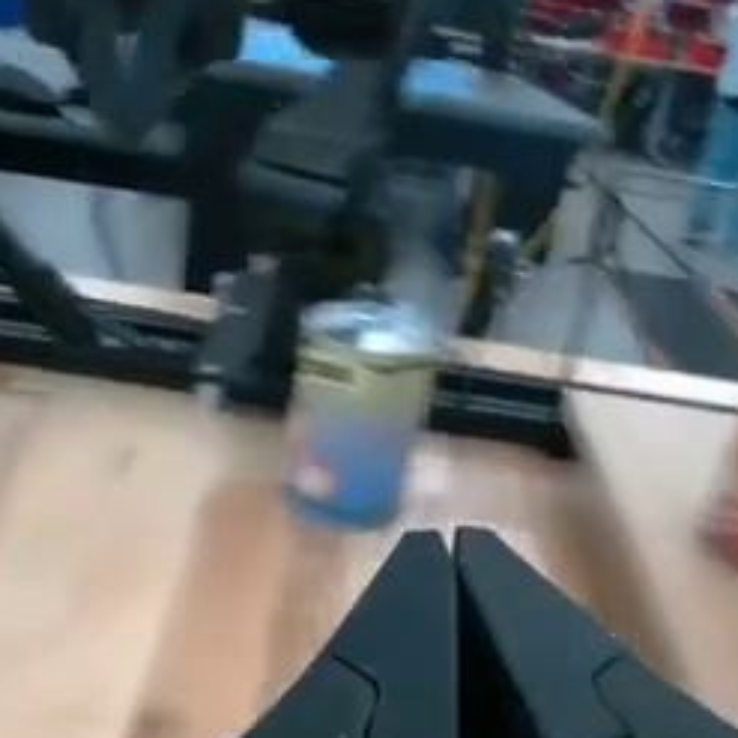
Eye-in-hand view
(1) Set the gripper width for the blue-lidded can at 371,345: how wide is it?
A. 0.064 m
B. 0.035 m
C. 0.019 m
Solution: A.
(2) What is the real-world size of the blue-lidded can at 371,345 at its longest?
A. 0.115 m
B. 0.056 m
Solution: A.
(3) Report the depth value at the blue-lidded can at 371,345.
A. 4.112 m
B. 0.466 m
C. 0.963 m
D. 1.990 m
Solution: B.
